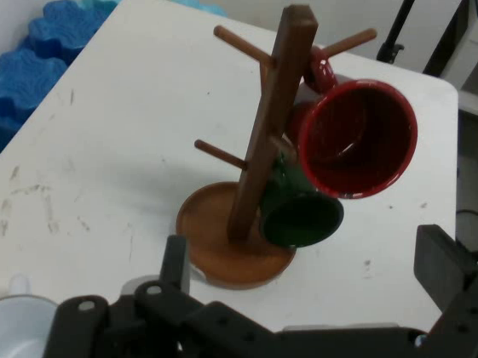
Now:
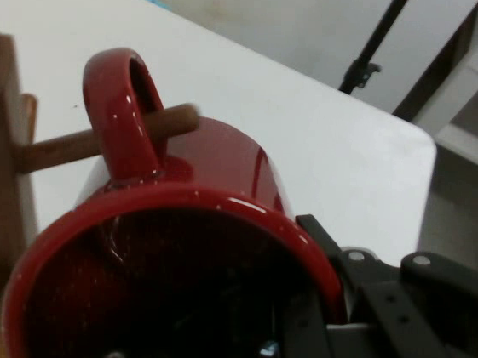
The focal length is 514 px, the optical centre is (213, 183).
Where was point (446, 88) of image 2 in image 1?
[453, 59]
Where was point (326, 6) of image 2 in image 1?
[349, 8]
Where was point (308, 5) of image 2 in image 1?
[334, 9]
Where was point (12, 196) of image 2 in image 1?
[298, 83]
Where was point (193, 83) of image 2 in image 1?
hidden
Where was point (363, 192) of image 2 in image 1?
hidden
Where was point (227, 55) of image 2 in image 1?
hidden
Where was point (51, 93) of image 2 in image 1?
[190, 86]
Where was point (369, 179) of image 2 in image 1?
hidden
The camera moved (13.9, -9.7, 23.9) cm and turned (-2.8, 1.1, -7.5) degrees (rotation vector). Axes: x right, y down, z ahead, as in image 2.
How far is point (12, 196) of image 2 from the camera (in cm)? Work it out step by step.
In image 1: (298, 83)
Lens distortion: small
Without the rotation = (298, 83) rotated by (2.8, -1.1, 7.5) degrees = (303, 69)
Parallax in x = 303 - 12 = 291 px
Pixels from centre = 303 - 213 = 90 px
Depth = (focal length * move right - pixels from centre * move ahead) / parallax = (514 * 13.9 - 90 * 23.9) / 291 = (7144.6 - 2151) / 291 = 4993.6 / 291 = 17.2 cm
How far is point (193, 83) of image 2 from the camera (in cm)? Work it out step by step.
In image 1: hidden, so can't triangulate
Depth by eye: about 59.1 cm
